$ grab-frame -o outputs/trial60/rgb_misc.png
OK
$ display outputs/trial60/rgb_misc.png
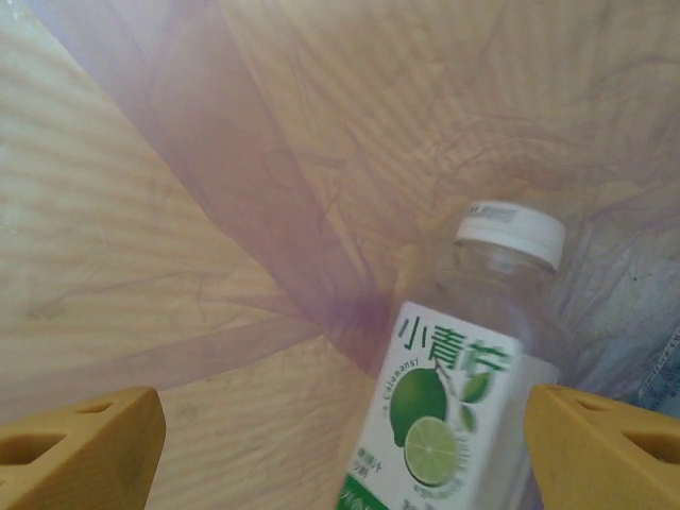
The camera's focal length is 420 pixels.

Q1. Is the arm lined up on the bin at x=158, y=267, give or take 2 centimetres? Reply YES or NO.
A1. NO

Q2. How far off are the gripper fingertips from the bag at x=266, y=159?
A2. 6.4 centimetres

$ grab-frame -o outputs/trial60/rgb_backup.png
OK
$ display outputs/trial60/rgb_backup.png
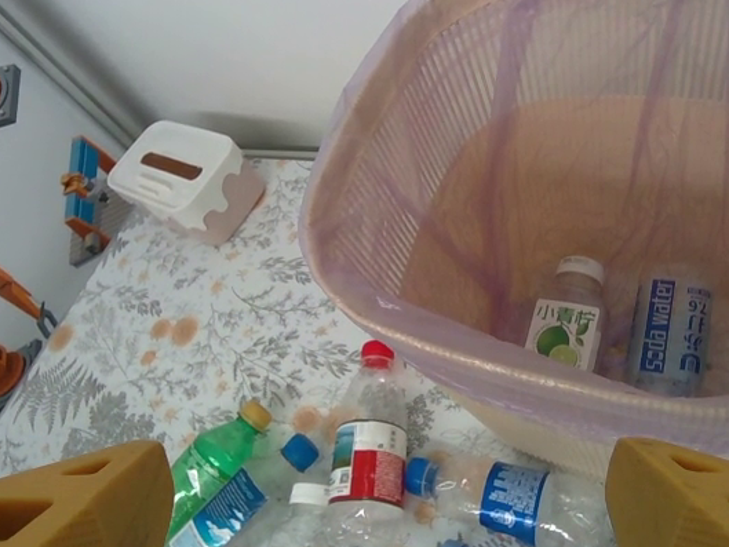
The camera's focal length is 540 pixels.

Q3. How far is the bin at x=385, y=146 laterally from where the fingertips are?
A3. 0.1 centimetres left

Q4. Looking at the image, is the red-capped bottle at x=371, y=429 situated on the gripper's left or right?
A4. Left

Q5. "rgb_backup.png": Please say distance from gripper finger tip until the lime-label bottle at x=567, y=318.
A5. 38.8 centimetres

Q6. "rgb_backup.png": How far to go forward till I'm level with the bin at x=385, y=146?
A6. 24.0 centimetres

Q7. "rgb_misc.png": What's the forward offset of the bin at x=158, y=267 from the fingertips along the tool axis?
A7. 2.2 centimetres

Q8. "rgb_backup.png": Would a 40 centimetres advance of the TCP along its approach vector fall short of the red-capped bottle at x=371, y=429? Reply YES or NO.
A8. NO

